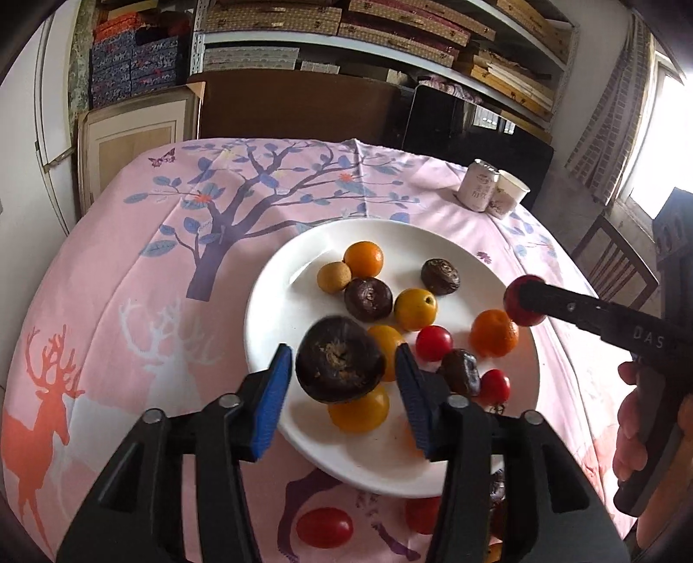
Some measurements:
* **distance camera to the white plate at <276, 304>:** 19.9 cm
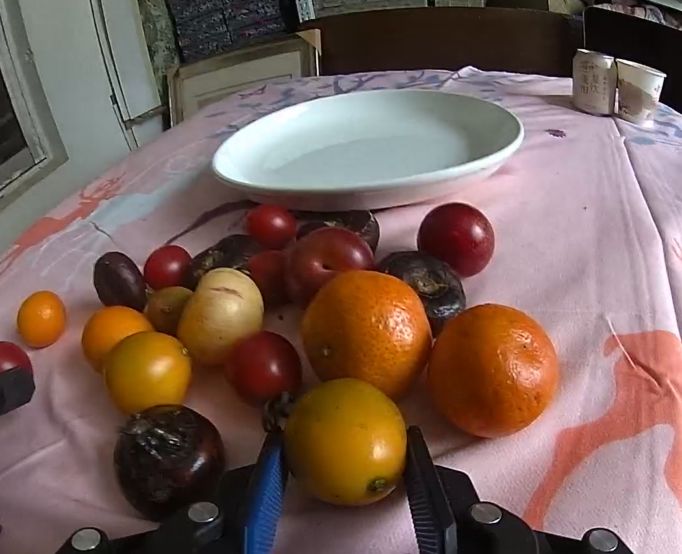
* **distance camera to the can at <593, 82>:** 41.4 cm
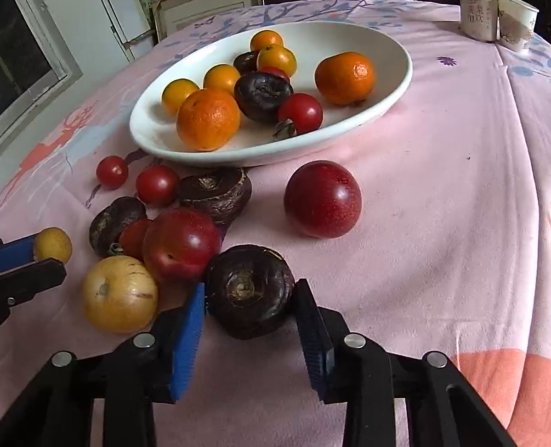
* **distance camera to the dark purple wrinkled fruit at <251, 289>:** 11.3 cm
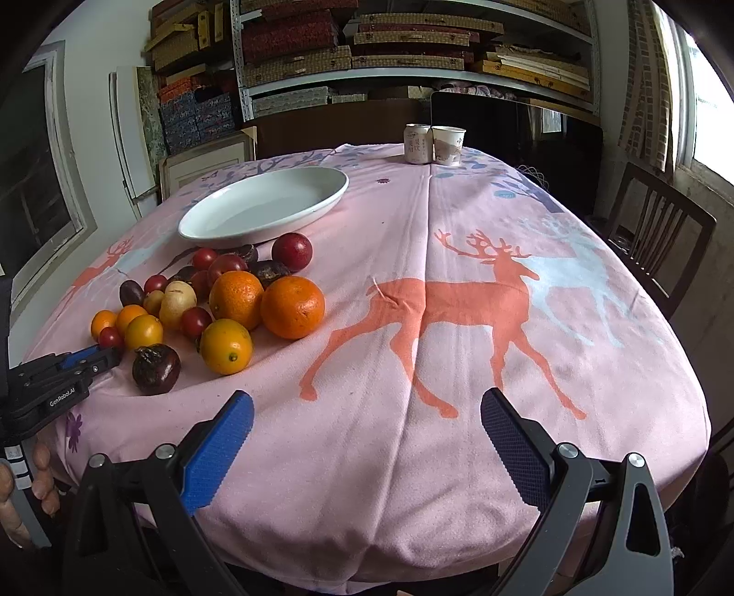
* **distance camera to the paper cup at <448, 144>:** 50.0 cm
